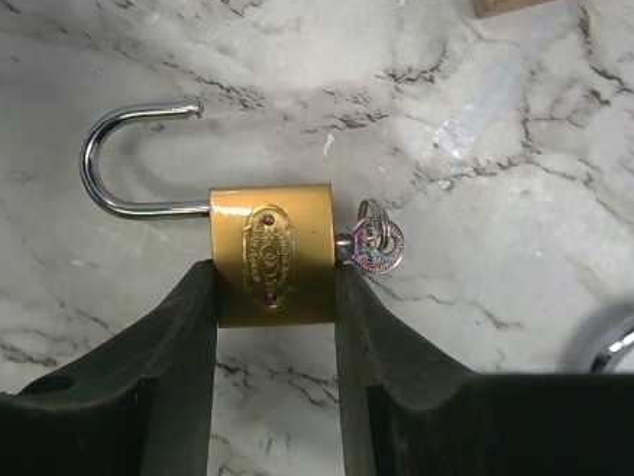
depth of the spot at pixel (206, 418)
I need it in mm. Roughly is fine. 119 mm.
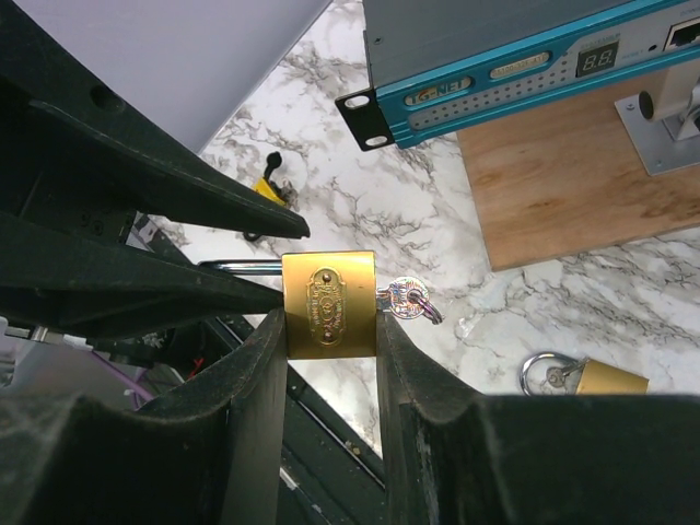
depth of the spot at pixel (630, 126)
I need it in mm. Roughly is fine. 451 mm.
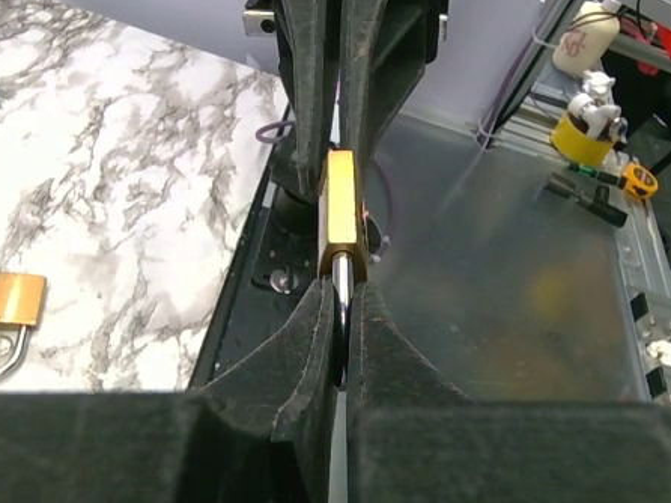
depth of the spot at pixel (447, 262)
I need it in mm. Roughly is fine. 727 mm.
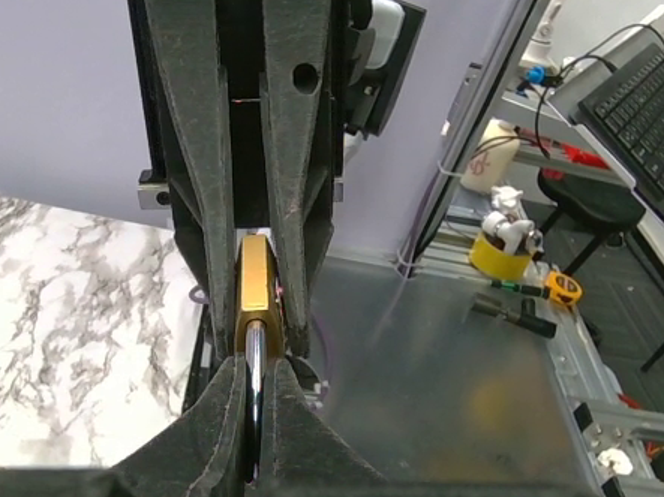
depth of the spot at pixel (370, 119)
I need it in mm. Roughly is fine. 585 mm.
